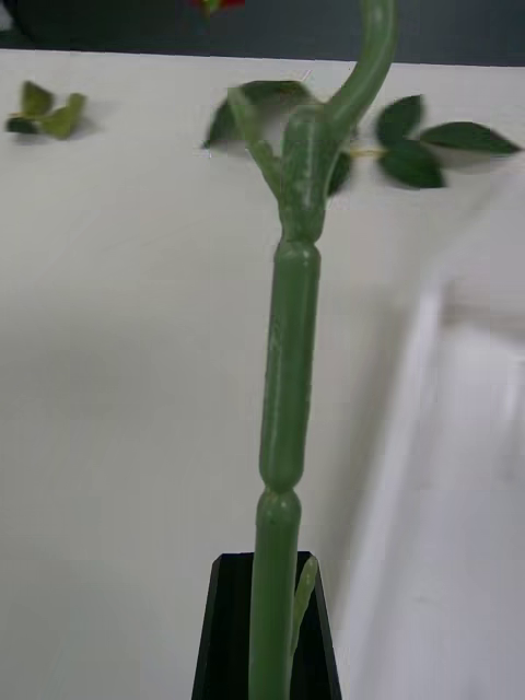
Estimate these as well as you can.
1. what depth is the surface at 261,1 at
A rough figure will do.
58 inches, roughly.
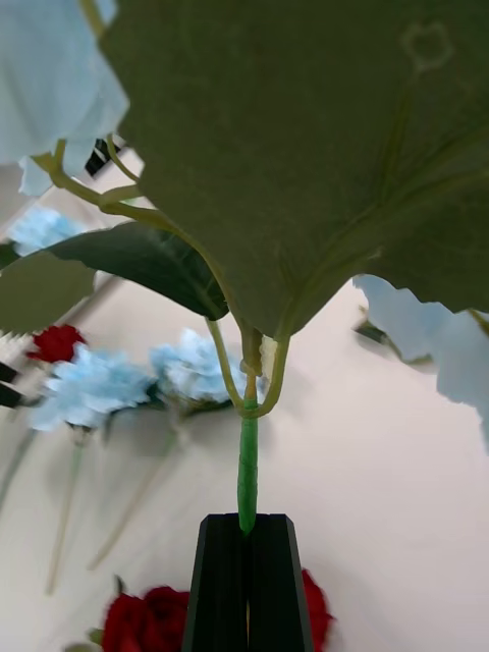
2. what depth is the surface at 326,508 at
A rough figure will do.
14 inches, roughly.
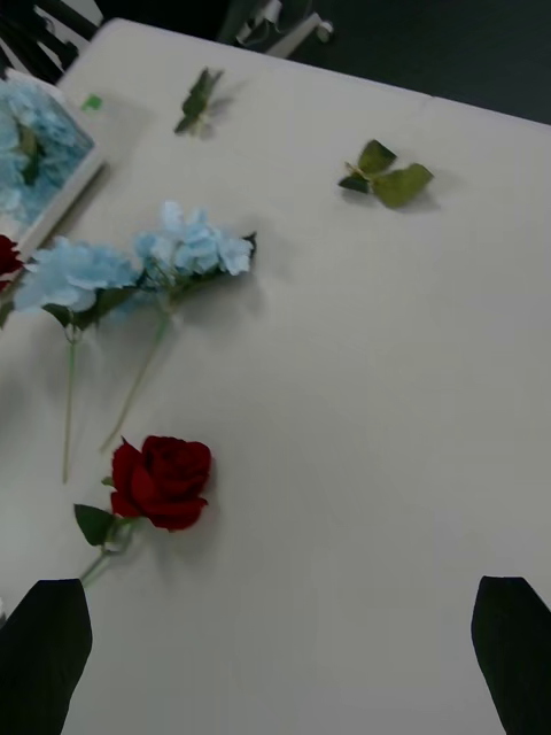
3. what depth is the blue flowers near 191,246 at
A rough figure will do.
18 inches, roughly.
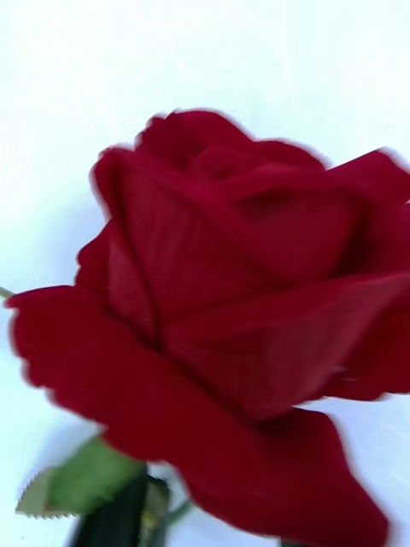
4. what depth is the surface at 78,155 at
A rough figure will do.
5 inches, roughly.
